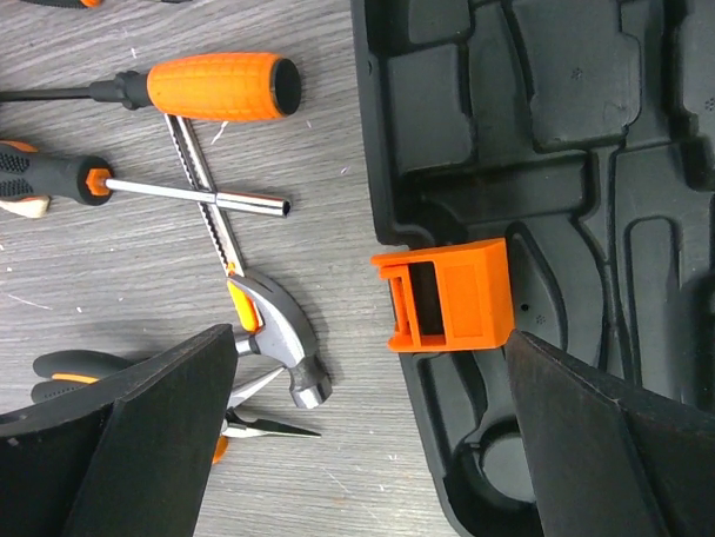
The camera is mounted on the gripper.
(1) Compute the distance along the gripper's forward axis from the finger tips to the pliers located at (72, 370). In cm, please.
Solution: approx. 3.7 centimetres
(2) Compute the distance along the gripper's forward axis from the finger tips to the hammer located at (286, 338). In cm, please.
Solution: approx. 3.7 centimetres
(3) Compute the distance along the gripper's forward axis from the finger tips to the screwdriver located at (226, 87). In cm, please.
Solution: approx. 8.9 centimetres
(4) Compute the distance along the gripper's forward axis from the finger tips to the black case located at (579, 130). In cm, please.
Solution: approx. 4.6 centimetres
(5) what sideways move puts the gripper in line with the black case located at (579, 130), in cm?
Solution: right by 6.5 centimetres
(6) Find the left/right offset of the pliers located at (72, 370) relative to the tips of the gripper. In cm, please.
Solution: left by 16.0 centimetres
